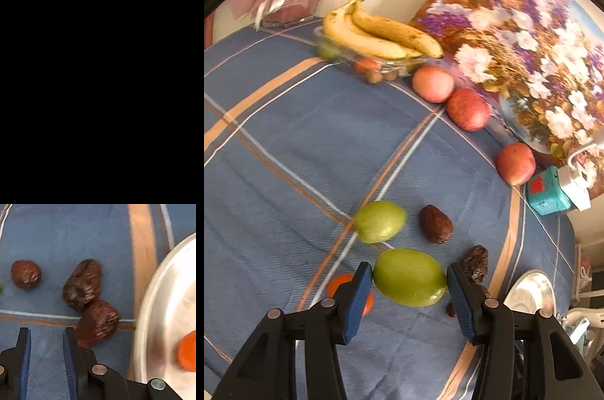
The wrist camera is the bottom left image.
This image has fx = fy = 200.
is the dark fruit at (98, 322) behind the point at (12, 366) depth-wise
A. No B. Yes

B

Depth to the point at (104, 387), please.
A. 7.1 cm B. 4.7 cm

A

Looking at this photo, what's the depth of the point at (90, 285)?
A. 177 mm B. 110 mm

A

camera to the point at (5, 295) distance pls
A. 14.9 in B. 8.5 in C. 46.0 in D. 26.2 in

B

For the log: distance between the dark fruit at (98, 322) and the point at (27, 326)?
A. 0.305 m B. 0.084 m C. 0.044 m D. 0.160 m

B

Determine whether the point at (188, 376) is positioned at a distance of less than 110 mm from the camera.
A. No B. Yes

A

